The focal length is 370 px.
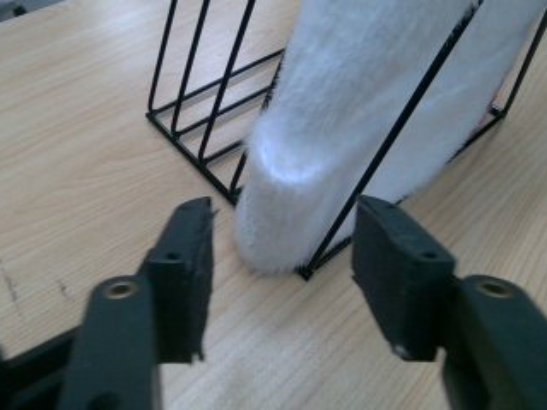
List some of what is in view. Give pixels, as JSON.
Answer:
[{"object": "rack", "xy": [183, 94]}]

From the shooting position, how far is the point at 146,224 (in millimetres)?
204

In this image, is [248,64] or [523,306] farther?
[248,64]

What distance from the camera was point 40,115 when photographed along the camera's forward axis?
255 mm

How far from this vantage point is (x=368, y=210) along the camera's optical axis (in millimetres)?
97

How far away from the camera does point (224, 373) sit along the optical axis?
0.527 feet

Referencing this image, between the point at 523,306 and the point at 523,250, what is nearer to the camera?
the point at 523,306

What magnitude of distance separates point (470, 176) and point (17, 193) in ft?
0.903

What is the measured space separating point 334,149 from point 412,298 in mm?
77

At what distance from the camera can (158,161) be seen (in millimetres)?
233

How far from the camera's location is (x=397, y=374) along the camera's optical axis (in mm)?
164

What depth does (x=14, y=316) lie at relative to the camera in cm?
16.9

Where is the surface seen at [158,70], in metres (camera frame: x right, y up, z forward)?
(-0.076, 0.089, 0.239)

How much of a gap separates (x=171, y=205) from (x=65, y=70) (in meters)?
0.174

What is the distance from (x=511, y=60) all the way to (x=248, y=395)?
0.664ft

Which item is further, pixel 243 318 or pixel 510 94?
pixel 510 94

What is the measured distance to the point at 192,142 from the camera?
9.59 inches

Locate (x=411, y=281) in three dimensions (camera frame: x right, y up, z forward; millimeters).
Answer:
(27, -15, 76)
